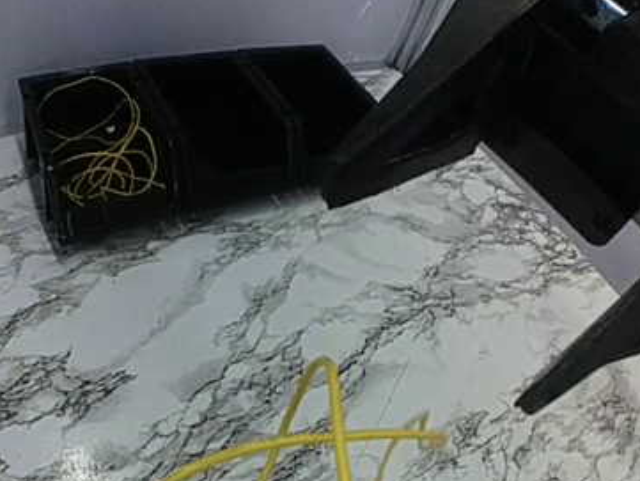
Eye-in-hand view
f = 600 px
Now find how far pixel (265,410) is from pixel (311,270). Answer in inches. 6.2 inches.
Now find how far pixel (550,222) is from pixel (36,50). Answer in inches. 25.3 inches.
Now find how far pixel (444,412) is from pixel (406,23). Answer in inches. 24.4 inches.
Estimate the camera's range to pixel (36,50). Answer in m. 0.561 metres.
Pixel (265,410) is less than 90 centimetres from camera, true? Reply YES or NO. YES.
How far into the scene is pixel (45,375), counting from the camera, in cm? 41.9 centimetres.
